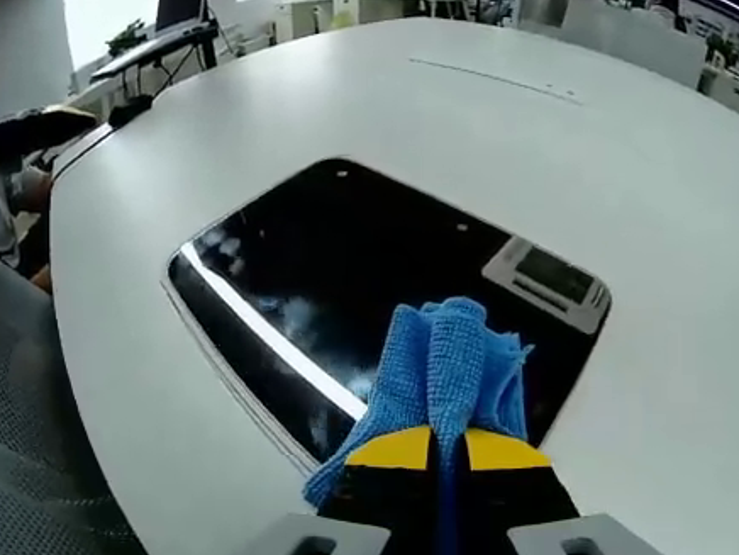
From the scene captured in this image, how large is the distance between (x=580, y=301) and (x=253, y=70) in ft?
2.204

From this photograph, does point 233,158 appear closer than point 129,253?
No

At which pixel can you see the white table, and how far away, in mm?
(680, 197), 222 mm

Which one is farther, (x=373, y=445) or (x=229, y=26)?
(x=229, y=26)

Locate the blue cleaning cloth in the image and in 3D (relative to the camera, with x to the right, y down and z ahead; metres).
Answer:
(443, 367), at (0.024, 0.030, 0.114)

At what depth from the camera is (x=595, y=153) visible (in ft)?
0.895

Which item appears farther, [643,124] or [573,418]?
[643,124]

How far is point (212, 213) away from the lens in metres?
0.248

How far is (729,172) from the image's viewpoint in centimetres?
26.0

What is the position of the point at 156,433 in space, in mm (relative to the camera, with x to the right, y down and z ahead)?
(-104, 72, 137)

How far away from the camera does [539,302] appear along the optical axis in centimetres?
16.1

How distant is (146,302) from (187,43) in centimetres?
80.8

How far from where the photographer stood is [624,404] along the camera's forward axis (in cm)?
12.1

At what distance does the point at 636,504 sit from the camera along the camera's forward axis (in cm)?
9.0

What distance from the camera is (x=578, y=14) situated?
0.696 metres

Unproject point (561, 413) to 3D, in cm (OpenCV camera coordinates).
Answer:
(7.7, 5.7, 12.4)

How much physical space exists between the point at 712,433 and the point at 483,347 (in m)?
0.131

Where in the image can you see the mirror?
(375,291)

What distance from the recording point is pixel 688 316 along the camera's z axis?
0.144 meters

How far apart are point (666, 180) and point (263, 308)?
0.353 m
